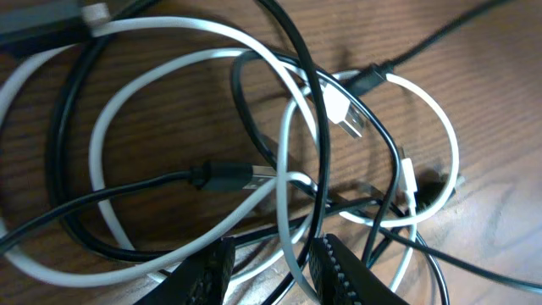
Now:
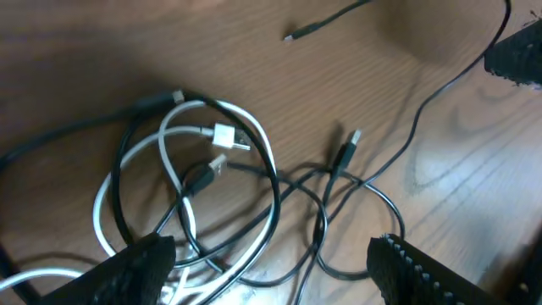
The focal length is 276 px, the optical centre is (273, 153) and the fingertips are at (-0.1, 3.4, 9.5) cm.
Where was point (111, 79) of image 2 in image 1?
out of view
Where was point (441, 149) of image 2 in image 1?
[529, 207]
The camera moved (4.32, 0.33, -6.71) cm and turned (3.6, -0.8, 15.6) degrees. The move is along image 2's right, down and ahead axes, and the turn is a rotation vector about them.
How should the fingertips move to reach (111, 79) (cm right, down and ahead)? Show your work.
Match in image 1: out of view, so can't triangulate
Estimated depth ≈ 16.3 cm
Right of the camera = (x − centre x) × depth / focal length = (111 − 273) × 16.3 / 276 = -9.6 cm
Down from the camera = (y − centre y) × depth / focal length = (79 − 153) × 16.3 / 276 = -4.4 cm
From the fingertips = (right, down, depth) − fingertips = (-9.6, -4.4, 16.3) − (-0.1, 3.4, 9.5) = (-9.5, -7.8, 6.8) cm
Between the fingers? no
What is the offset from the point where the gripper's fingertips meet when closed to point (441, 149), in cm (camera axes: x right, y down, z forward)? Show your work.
Match in image 1: (529, 207)
Lens distortion: small
With the camera's turn undone = (529, 207) rotated by (-3.6, 0.8, -15.6) degrees = (545, 153)
Parallax in x = 545 − 441 = 104 px
Pixels from centre = 545 − 273 = 272 px
Depth = (focal length × move right − pixels from centre × move ahead) / parallax = (276 × 4.32 − 272 × (-6.71)) / 104 = (1192.32 − (-1825.12)) / 104 = 3017.44 / 104 = 29.0 cm
Right of the camera ≈ 17.9 cm
Down from the camera ≈ -0.4 cm
From the fingertips = (right, down, depth) − fingertips = (17.9, -0.4, 29.0) − (-0.1, 3.4, 9.5) = (18.0, -3.8, 19.5) cm
Between the fingers? no
